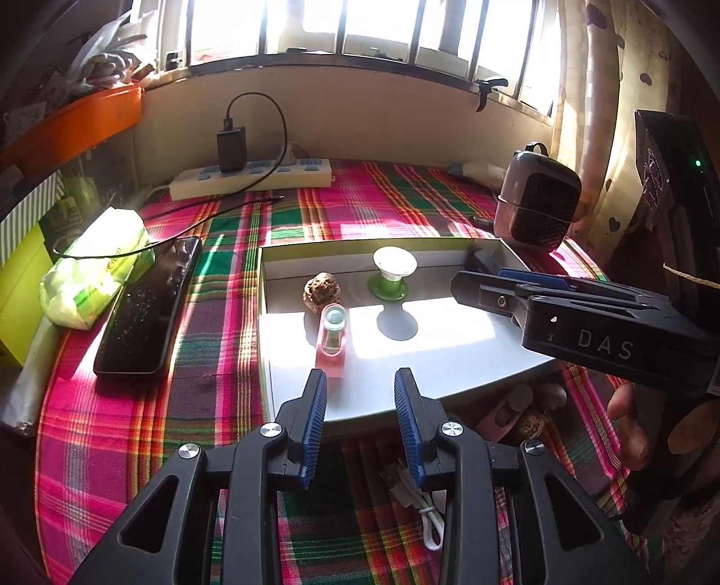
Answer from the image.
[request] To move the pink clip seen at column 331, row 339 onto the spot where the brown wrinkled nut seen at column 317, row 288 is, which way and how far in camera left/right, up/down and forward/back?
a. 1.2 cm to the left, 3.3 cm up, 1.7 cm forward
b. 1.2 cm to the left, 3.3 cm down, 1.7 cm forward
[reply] a
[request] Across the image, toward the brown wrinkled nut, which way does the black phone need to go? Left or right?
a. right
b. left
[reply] a
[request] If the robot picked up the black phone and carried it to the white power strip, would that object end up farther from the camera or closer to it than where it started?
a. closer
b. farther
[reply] b
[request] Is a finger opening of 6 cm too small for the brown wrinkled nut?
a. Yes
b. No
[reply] b
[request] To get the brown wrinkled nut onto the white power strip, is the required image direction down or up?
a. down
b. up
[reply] b
